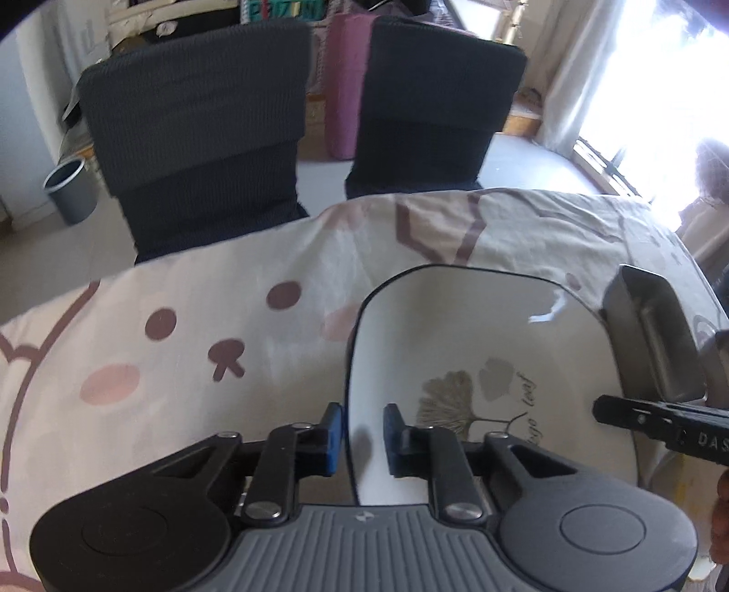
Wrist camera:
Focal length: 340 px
What is the depth value of pixel [598, 212]? -> about 357 millimeters
I need to know: is the tablecloth seen at [191, 318] over 470 millimeters from the camera? -> no
Does pixel [401, 198] or pixel [238, 456] sit farther from the camera? -> pixel [401, 198]
Tell me by how much pixel [491, 174] is farther from the camera than pixel [105, 264]. -> about 620 millimeters
is pixel [469, 243] closer than 700 millimeters to the camera -> yes
How far away from the viewer does pixel [228, 76] sit? -> about 395 millimeters
distance from pixel [491, 174] to the tablecloth seen at [191, 318]? -> about 1942 millimeters
